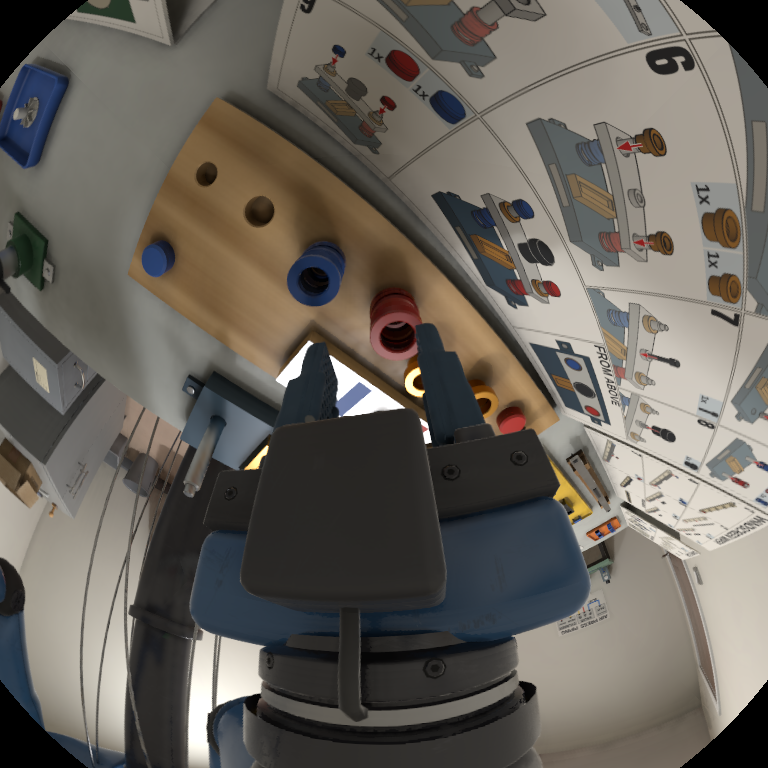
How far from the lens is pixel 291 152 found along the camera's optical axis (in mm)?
133

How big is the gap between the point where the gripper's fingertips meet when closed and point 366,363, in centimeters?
7.9

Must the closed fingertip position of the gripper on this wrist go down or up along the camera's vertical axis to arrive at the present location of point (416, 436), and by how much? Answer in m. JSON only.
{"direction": "down", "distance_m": 0.025}

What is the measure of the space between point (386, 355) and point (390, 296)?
0.04m

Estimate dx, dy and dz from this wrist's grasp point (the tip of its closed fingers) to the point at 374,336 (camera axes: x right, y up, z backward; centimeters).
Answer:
(-0.1, 1.2, -1.5)

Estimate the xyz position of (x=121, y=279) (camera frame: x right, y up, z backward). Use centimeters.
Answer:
(-24.4, 9.7, -18.1)

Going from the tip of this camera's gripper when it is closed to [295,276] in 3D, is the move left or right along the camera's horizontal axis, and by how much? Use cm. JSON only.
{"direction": "left", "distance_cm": 4.3}

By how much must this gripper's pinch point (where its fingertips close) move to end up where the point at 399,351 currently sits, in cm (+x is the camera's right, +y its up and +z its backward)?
(1.5, 0.4, -2.4)

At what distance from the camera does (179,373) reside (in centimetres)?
25.3

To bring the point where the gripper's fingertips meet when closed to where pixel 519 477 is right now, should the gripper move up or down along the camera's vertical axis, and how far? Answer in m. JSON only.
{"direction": "down", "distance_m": 0.038}

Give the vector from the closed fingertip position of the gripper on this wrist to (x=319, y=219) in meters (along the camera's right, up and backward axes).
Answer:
(-0.036, 0.089, -0.006)

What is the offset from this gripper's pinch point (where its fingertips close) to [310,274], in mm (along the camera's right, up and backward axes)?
(-43, 55, -19)

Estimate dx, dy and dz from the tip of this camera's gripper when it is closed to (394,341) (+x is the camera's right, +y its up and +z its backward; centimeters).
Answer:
(1.2, 1.2, -3.7)

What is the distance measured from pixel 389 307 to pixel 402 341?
3.0 cm

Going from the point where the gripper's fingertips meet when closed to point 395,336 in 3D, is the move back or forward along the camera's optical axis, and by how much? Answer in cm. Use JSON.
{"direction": "forward", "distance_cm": 4.2}

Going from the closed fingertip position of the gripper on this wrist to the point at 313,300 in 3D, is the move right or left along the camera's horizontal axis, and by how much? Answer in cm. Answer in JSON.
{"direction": "left", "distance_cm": 3.4}

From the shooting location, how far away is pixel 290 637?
0.135ft

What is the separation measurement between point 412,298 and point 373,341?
0.05 meters

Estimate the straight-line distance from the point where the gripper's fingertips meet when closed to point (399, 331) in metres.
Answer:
0.05

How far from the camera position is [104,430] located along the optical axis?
1.01m
